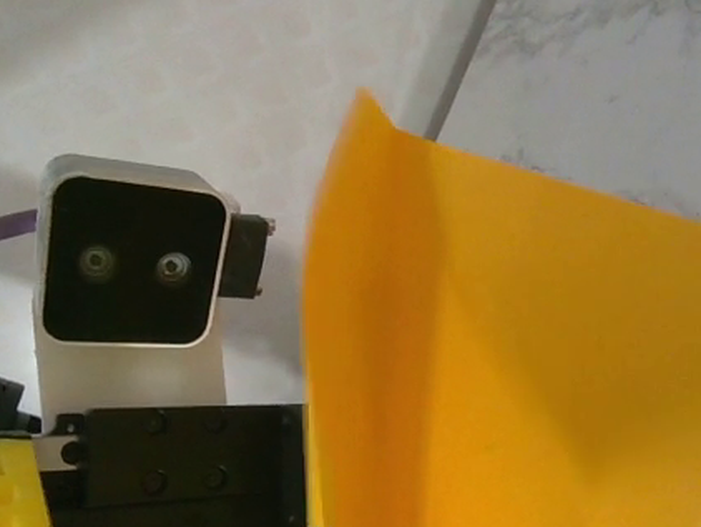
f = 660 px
### Depth difference? the spot at (653, 64) vs. the spot at (188, 197). Roughly is fine. Use a full sentence.
Taking the spot at (188, 197) as the reference, the spot at (653, 64) is farther away by 8 in.

### Need to know the nearer one: the spot at (678, 98) or the spot at (90, 441). Use a full sentence.
Looking at the spot at (678, 98) and the spot at (90, 441), the camera sits closer to the spot at (90, 441).

### From the camera's point of view, is the spot at (10, 193) more than 10 in away? (yes/no)
yes

